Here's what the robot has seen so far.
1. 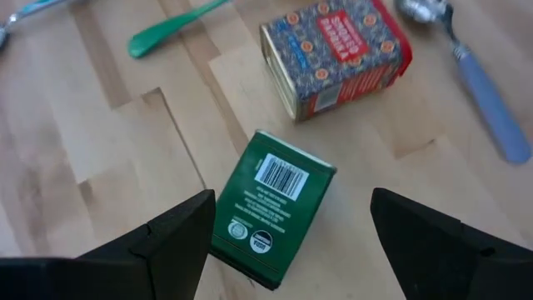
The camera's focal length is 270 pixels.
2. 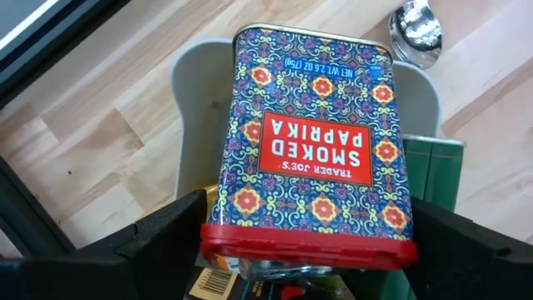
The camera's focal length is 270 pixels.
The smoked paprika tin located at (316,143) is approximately 5.8 cm in width.
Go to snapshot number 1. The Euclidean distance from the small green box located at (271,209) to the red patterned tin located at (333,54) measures 10.8 cm.
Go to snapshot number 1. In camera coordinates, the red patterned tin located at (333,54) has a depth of 17.4 cm.
